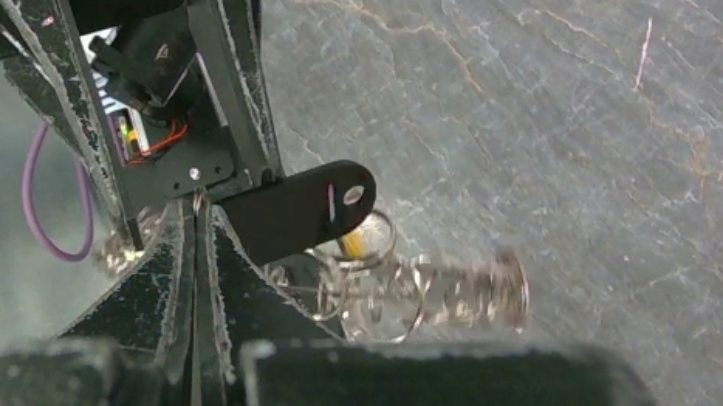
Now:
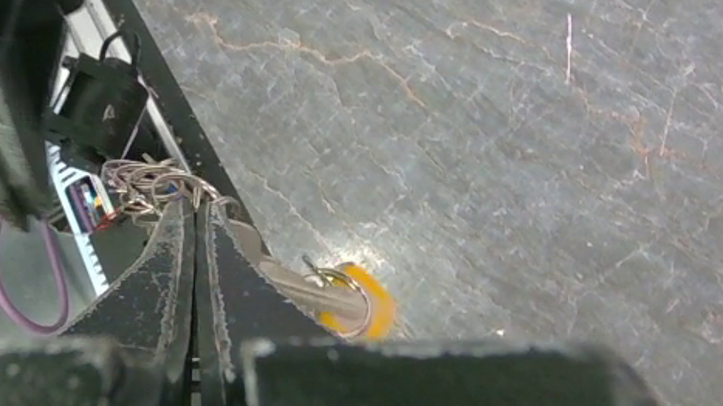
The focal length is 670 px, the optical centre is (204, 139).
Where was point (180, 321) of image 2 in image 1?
on the gripper
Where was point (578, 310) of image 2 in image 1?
[601, 321]
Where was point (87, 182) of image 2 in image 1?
[125, 114]
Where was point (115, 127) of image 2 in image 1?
[166, 68]
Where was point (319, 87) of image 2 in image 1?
[375, 54]
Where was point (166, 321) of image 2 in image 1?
on the gripper
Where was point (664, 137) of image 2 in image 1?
out of view
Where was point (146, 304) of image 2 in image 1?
on the gripper
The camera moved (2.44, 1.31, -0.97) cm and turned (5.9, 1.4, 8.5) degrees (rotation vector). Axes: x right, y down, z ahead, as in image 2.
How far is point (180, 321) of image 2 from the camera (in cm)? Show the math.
Match in image 1: it moves with the camera, so can't triangulate
Depth by eye ≈ 8.4 cm
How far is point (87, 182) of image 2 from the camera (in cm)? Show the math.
Match in image 1: (125, 114)
Lens distortion: small
Corrected for the turn = (125, 114) rotated by (-5.9, -1.4, -8.5) degrees = (110, 196)
Disparity in x = 110 − 87 = 23 px
Pixels from centre = 110 − 204 = -94 px
Depth = (focal length × move right − pixels from centre × move ahead) ÷ disparity = (670 × 2.44 − (-94) × (-0.97)) ÷ 23 = (1634.8 − 91.18) ÷ 23 = 1543.62 ÷ 23 = 67.1 cm
